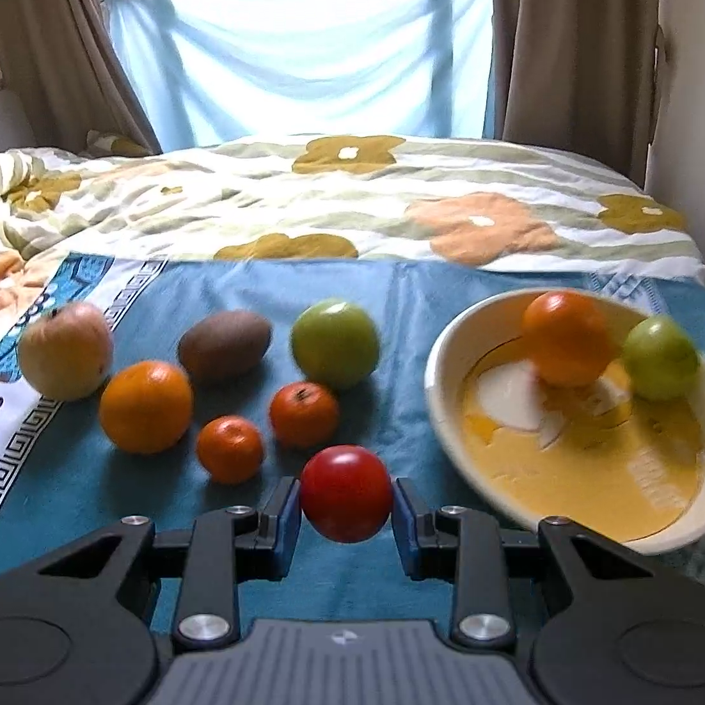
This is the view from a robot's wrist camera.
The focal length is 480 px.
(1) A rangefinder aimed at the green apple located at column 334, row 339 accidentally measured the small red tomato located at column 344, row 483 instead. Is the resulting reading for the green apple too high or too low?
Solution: too low
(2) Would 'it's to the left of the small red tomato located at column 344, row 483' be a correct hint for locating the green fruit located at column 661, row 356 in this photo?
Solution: no
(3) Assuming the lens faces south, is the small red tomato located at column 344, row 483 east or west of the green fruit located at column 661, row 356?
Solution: east
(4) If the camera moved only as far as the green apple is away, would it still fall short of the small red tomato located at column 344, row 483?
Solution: no
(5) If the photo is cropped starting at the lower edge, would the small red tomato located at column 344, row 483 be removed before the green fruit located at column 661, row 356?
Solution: yes
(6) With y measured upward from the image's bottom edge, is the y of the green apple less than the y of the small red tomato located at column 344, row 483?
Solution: no
